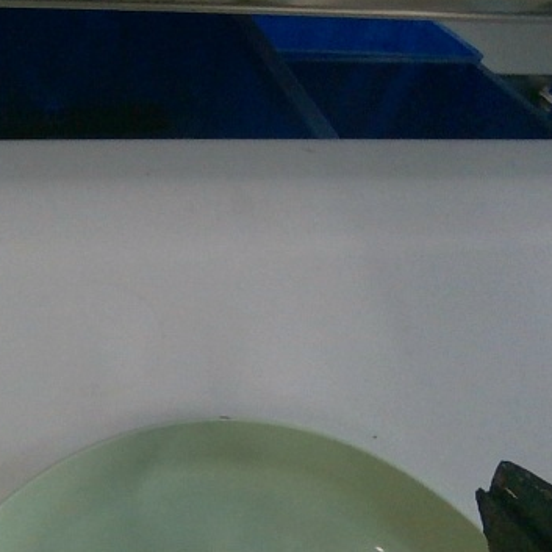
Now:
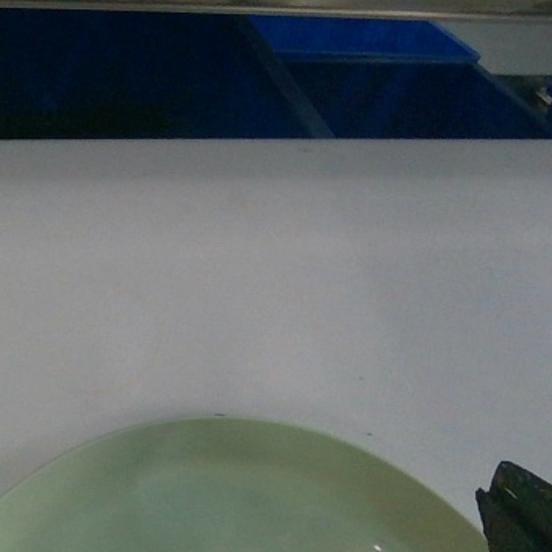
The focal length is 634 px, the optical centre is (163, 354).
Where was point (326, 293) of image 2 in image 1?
[329, 294]
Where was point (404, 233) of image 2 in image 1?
[407, 234]
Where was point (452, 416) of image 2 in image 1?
[457, 418]
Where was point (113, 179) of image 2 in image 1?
[115, 179]
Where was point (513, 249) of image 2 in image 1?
[517, 250]
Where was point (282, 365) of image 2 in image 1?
[285, 366]
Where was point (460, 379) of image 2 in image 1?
[464, 381]
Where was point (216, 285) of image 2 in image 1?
[219, 286]
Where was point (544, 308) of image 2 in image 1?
[549, 310]
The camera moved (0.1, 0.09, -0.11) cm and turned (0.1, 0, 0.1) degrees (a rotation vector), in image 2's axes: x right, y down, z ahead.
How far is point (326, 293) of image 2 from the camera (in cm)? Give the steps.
Match in image 1: (329, 294)
Lens distortion: small
Corrected for the turn = (329, 294) rotated by (-0.1, 0, -0.1) degrees = (329, 295)
Disparity in x = 329 - 326 = 3 px, too small to triangulate
Depth ~ 26.1 cm
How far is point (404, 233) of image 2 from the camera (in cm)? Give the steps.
Match in image 1: (407, 234)
Lens distortion: small
Corrected for the turn = (407, 234) rotated by (-0.1, 0, -0.1) degrees = (407, 235)
Disparity in x = 407 - 404 = 3 px, too small to triangulate
Depth ~ 28.8 cm
